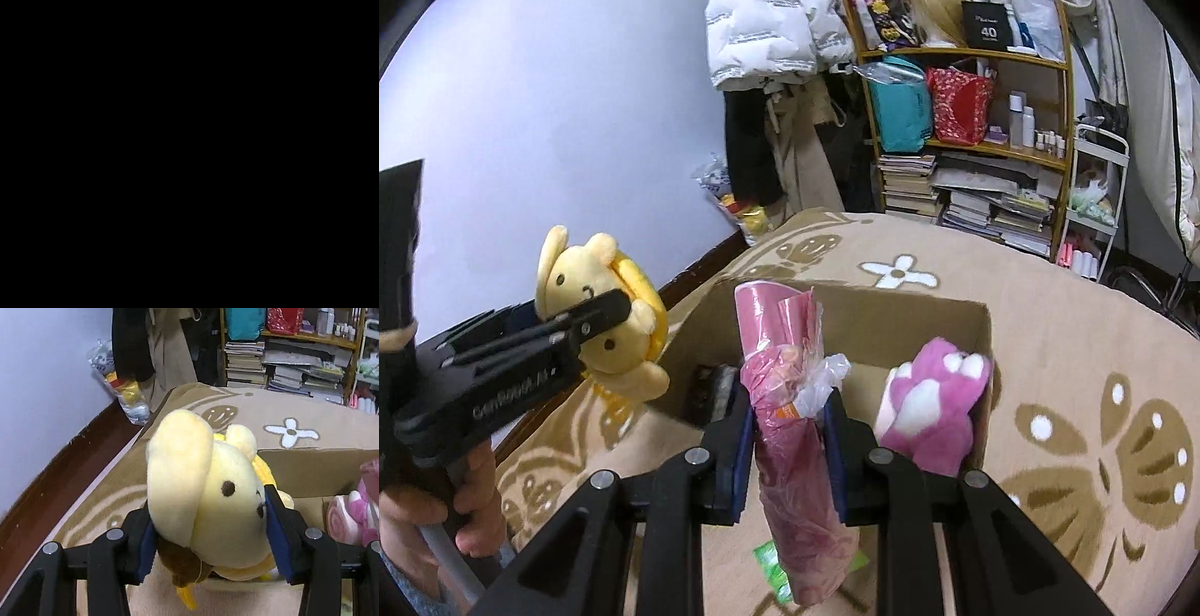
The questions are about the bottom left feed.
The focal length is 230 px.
(1) Work out which of the surface at x=51, y=485 and the yellow plush dog @ x=214, y=498 is closer to the camera.
A. the yellow plush dog @ x=214, y=498
B. the surface at x=51, y=485
Solution: A
(2) Could you figure out which of the surface at x=126, y=390 and the surface at x=119, y=598 is farther away?
A. the surface at x=126, y=390
B. the surface at x=119, y=598
Solution: A
(3) Distance of the yellow plush dog @ x=214, y=498 relative to the surface at x=33, y=348?
A. 209.9 centimeters
B. 105.2 centimeters
C. 74.4 centimeters
D. 148.6 centimeters
Solution: B
